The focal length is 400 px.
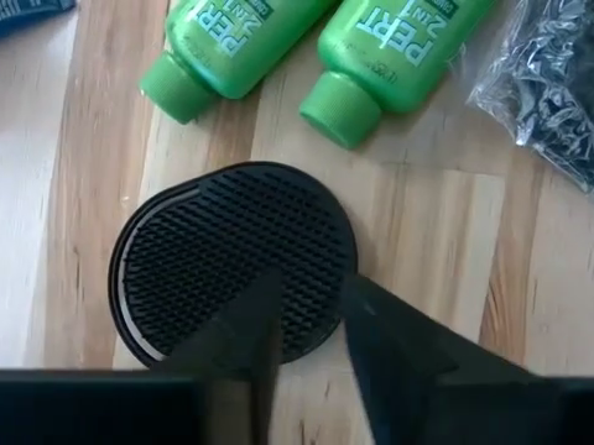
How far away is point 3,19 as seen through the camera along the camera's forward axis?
0.542 ft

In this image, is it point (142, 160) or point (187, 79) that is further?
point (142, 160)

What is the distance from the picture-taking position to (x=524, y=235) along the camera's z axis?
0.14 m

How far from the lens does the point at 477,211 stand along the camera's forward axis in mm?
140

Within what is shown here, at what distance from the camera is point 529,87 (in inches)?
5.00

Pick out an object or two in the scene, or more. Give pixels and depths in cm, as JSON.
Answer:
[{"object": "dark round ribbed disc", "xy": [234, 262], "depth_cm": 14.9}]

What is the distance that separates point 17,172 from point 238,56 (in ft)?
0.39

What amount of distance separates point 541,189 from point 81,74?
0.609 ft

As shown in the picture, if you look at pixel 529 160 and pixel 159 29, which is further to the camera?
pixel 159 29

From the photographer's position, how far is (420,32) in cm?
12.2

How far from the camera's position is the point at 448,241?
141mm

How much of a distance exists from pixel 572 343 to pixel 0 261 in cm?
22.8

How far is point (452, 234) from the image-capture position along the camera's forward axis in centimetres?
14.1

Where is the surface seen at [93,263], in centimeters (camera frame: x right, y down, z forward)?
(-8.6, 1.8, 16.4)

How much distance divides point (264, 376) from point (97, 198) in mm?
125

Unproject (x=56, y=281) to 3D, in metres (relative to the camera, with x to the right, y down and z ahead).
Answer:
(-0.105, 0.026, 0.167)

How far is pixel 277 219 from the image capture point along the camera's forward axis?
0.481 ft
